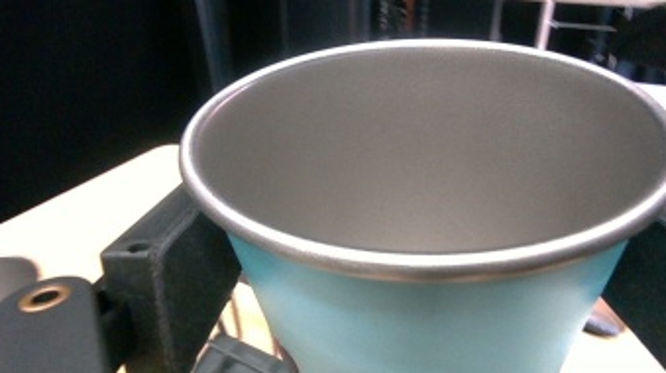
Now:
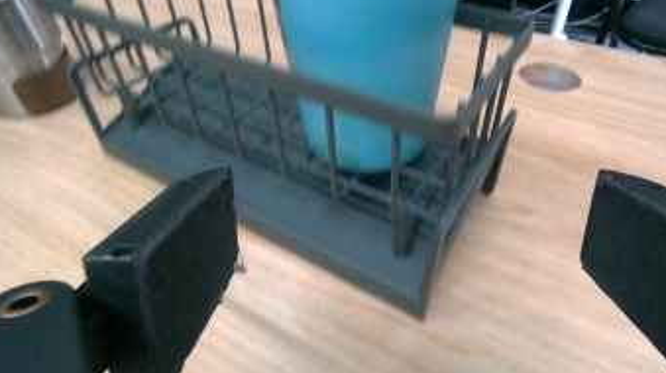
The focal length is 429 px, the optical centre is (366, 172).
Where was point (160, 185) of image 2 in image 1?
out of view
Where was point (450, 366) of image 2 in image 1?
out of view
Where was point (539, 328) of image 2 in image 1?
out of view
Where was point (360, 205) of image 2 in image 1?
out of view
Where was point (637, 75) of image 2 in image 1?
out of view
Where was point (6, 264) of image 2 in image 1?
out of view
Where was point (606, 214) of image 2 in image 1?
on the gripper
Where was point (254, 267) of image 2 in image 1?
out of view
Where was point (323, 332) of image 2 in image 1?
out of view
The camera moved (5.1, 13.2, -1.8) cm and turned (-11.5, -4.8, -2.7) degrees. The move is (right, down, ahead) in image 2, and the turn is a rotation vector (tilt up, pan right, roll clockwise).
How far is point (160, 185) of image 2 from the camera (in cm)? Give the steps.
Same point in image 1: out of view, so can't triangulate
Estimated depth ≈ 25.3 cm
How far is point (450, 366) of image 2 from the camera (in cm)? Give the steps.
Same point in image 1: out of view, so can't triangulate
Estimated depth ≈ 17.1 cm
